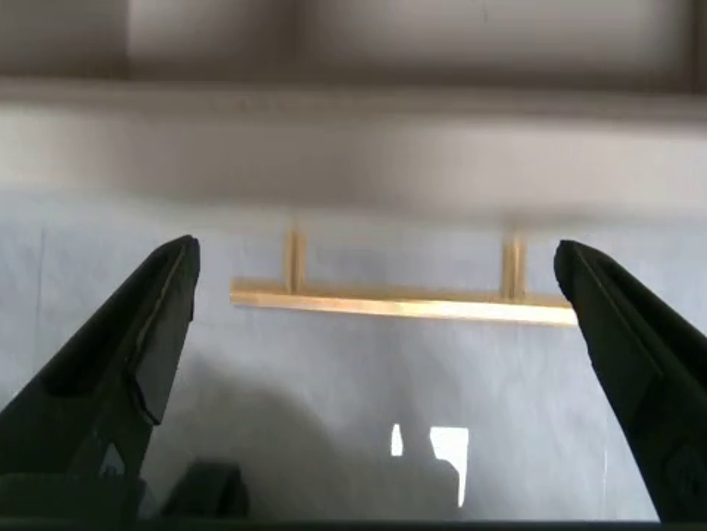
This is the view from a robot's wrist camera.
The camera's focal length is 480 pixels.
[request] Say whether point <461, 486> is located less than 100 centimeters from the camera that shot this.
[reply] yep
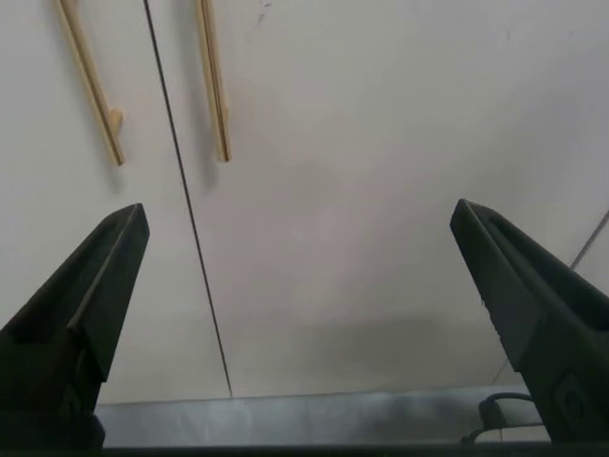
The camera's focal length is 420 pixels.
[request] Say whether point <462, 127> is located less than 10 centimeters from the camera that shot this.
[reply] nope
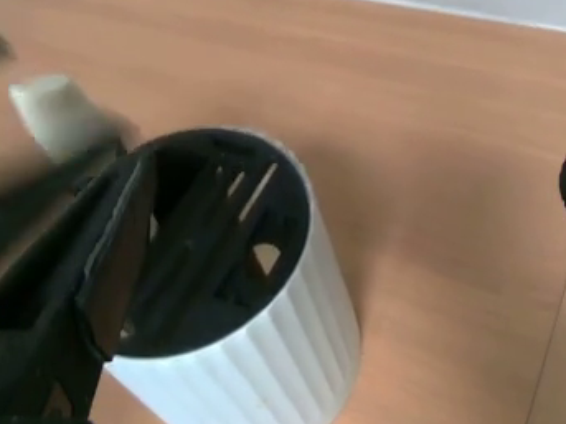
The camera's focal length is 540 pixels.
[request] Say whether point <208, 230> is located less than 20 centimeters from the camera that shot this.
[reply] nope
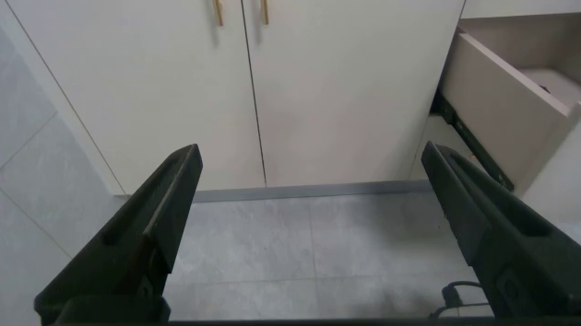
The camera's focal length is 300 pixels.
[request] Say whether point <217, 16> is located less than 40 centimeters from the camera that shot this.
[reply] nope
